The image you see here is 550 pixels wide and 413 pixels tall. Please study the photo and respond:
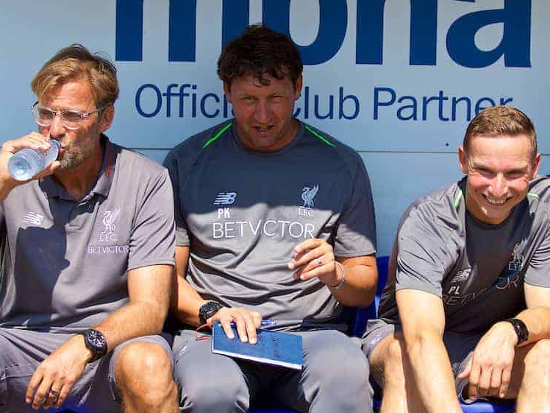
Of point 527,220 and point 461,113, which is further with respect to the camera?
point 461,113

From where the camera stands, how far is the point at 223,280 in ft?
12.2

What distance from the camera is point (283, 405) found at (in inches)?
135

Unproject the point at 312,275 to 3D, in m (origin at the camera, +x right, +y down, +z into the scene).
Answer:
(0.12, 0.22, 3.40)

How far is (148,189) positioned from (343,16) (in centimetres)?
117

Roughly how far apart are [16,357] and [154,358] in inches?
19.4

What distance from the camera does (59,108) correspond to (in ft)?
11.4

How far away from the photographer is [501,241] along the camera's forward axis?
347 centimetres

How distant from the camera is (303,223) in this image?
147 inches

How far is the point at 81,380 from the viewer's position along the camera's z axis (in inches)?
131

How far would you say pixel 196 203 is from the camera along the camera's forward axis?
3.78 metres

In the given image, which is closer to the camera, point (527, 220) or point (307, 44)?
point (527, 220)

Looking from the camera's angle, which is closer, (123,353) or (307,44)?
(123,353)

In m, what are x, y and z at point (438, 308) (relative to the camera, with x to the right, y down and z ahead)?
(0.51, 0.32, 3.29)

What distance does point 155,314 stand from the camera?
341 centimetres

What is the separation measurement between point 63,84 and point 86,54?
0.21 metres

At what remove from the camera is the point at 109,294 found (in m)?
3.54

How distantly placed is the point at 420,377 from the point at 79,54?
1604 mm

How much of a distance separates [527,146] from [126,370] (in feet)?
4.66

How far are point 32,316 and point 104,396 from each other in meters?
0.41

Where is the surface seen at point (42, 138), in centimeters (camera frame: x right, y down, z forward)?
(-74, -22, 341)
